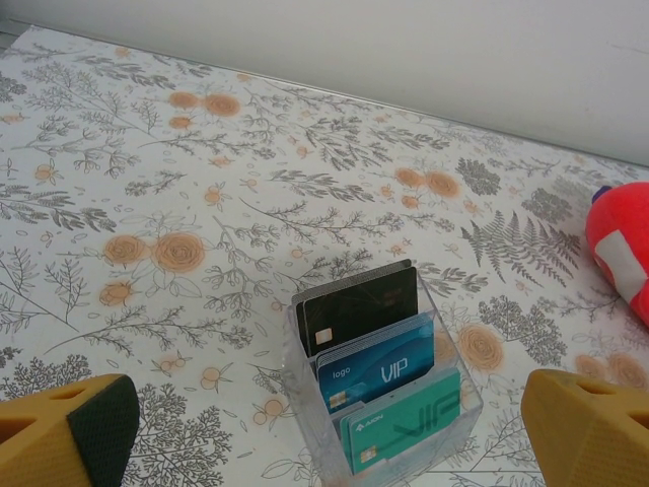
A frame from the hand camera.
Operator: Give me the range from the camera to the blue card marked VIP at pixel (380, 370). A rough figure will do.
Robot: 25 centimetres
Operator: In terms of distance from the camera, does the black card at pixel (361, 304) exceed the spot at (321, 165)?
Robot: no
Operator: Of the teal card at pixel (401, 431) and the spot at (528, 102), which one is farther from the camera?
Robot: the spot at (528, 102)
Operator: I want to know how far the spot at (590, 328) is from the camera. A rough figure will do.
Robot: 38 centimetres
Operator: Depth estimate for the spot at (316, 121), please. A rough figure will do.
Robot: 47 centimetres
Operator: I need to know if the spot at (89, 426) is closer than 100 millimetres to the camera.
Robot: yes
